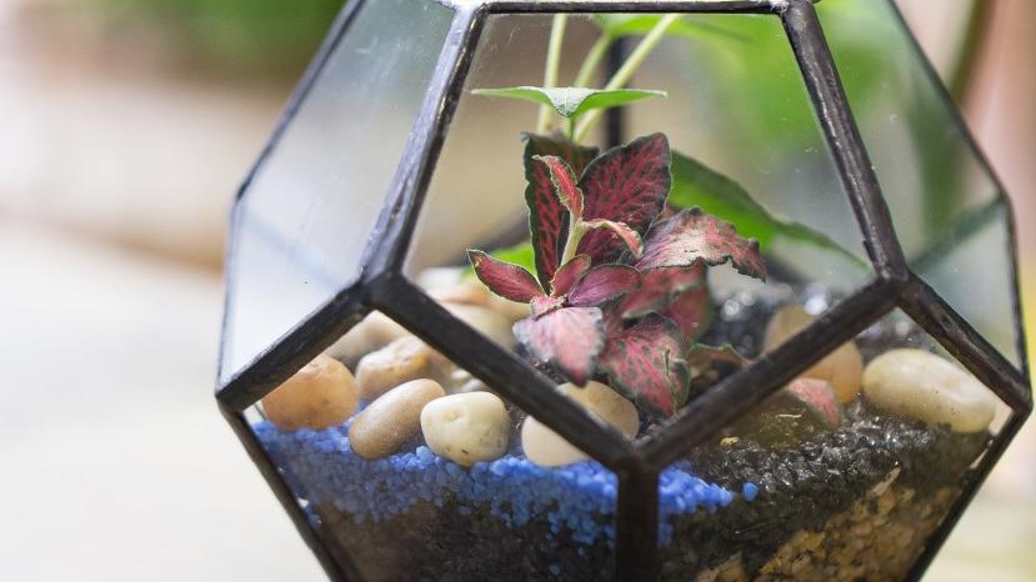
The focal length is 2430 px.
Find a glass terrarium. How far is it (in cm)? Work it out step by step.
Pixel: (624, 311)
Edge pixels: (230, 280), (1024, 349)
Apparent size = sqrt((1024 - 230)^2 + (349 - 280)^2) = 797 px
Physical size: about 14.8 cm
Distance from the camera = focal length * physical size / apparent size = 2430 * 14.8 / 797 = 45.1 cm
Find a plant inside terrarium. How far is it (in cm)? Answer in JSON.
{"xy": [630, 202], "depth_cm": 43.7}
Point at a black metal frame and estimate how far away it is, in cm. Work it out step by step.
Pixel: (541, 390)
Edge pixels: (223, 321), (1016, 296)
Apparent size = sqrt((1016 - 223)^2 + (321 - 296)^2) = 793 px
Physical size: about 14.3 cm
Distance from the camera = focal length * physical size / apparent size = 2430 * 14.3 / 793 = 43.8 cm
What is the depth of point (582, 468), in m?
0.430
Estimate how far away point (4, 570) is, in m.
0.525
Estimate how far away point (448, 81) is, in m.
0.441
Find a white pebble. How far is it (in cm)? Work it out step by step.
Pixel: (929, 390)
Edge pixels: (865, 370), (995, 411)
Apparent size = sqrt((995 - 865)^2 + (411 - 370)^2) = 136 px
Physical size: about 2.5 cm
Distance from the camera = focal length * physical size / apparent size = 2430 * 2.5 / 136 = 44.7 cm
